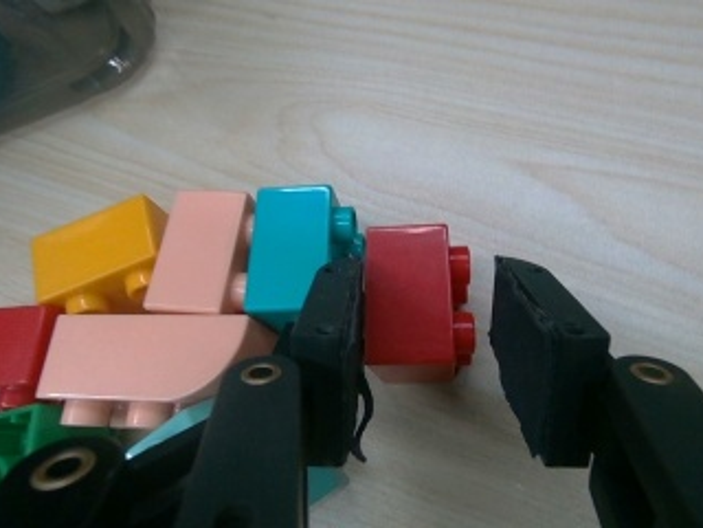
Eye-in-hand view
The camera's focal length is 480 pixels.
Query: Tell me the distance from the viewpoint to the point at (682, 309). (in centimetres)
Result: 12.0 cm
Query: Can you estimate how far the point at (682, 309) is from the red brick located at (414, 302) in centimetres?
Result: 8.3 cm
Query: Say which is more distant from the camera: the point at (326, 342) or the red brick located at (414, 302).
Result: The red brick located at (414, 302)
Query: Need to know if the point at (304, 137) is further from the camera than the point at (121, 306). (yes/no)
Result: Yes
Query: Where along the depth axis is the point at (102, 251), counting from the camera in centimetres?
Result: 12.3 cm
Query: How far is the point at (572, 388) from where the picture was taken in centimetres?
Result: 7.0 cm
